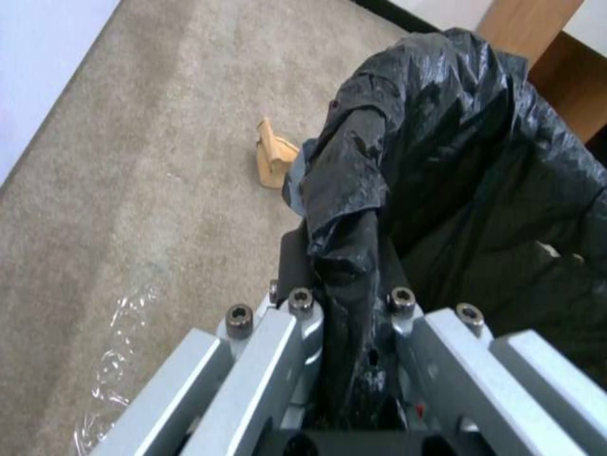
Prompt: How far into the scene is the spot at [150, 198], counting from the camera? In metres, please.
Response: roughly 0.494 metres

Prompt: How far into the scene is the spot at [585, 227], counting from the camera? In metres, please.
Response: roughly 0.182 metres

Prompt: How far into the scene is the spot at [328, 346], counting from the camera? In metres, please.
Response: roughly 0.097 metres

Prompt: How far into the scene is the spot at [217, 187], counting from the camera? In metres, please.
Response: roughly 0.551 metres

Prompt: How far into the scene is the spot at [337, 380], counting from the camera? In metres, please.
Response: roughly 0.092 metres

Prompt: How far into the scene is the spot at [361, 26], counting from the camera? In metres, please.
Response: roughly 1.070 metres

